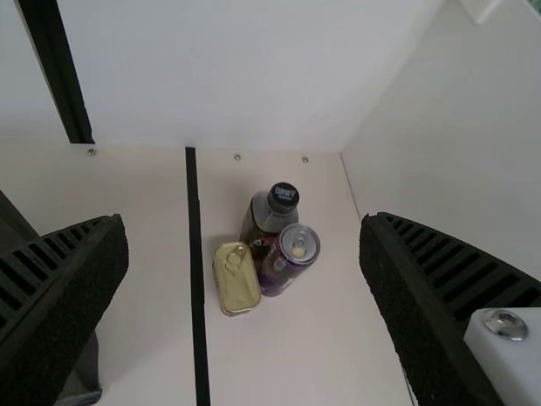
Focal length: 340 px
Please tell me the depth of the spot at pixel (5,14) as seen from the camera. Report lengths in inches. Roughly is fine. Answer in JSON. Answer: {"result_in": 15}
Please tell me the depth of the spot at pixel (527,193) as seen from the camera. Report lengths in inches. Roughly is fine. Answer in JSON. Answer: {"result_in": 14}
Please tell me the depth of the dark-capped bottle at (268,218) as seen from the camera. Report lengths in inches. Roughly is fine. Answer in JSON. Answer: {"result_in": 18}
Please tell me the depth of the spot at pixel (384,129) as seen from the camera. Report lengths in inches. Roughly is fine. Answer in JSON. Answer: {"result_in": 23}
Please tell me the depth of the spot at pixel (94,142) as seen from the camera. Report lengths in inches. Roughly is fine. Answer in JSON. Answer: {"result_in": 24}
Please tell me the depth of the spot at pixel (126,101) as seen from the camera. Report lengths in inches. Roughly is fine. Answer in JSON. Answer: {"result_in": 21}
